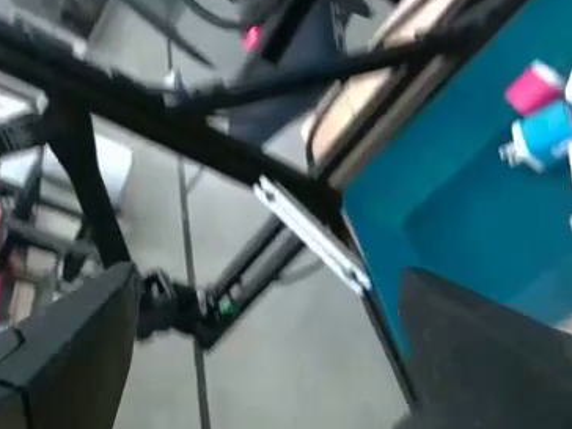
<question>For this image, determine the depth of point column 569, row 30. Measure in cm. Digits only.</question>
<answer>40.7</answer>
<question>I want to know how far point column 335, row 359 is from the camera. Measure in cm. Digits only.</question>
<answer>174.9</answer>
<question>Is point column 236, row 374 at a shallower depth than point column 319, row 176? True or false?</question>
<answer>False.</answer>
